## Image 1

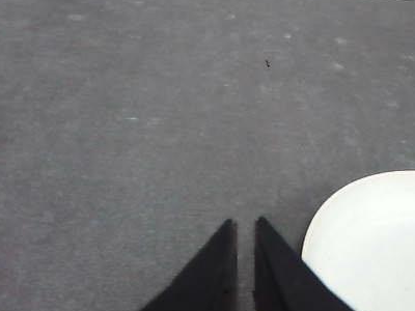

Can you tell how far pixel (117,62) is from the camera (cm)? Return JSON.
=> {"result_cm": 45.2}
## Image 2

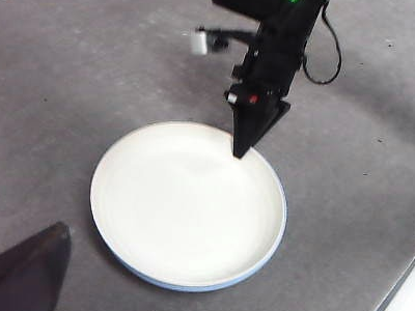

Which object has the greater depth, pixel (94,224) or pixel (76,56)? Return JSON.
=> {"result": "pixel (76,56)"}
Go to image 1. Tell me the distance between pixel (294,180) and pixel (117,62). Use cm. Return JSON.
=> {"result_cm": 21.7}
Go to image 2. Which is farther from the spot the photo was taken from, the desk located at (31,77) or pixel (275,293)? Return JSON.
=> {"result": "desk located at (31,77)"}
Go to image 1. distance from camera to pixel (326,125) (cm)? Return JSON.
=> {"result_cm": 39.6}
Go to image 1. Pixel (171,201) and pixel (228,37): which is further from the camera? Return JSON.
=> {"result": "pixel (228,37)"}
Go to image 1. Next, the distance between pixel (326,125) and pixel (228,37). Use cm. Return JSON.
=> {"result_cm": 18.5}
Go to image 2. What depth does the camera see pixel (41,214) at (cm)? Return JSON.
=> {"result_cm": 55.5}
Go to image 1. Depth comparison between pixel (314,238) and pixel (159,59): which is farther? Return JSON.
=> {"result": "pixel (159,59)"}
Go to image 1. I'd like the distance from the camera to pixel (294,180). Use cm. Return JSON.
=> {"result_cm": 33.6}
